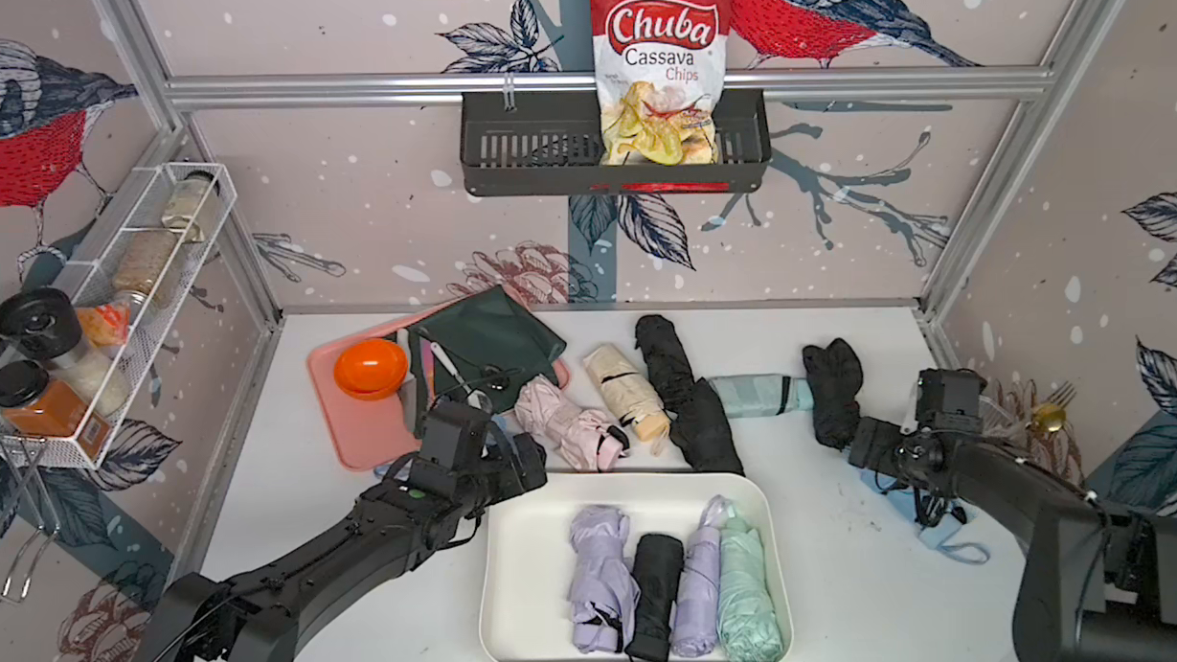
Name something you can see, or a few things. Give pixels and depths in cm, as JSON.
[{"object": "mint green folded umbrella", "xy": [749, 633], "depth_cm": 80.1}, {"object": "beige folded umbrella", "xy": [622, 389], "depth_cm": 107.0}, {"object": "long black folded umbrella", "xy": [700, 431], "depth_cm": 101.0}, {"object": "pink plastic tray", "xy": [360, 430], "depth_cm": 107.6}, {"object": "dark green cloth pouch", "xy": [490, 331], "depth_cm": 119.6}, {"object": "orange bowl", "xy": [373, 370], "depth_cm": 110.3}]
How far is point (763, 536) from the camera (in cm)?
90.8
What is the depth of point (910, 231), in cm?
119.5
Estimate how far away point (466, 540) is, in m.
0.753
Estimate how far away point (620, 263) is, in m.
1.226
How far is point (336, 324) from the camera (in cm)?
122.5
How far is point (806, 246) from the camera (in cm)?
121.2
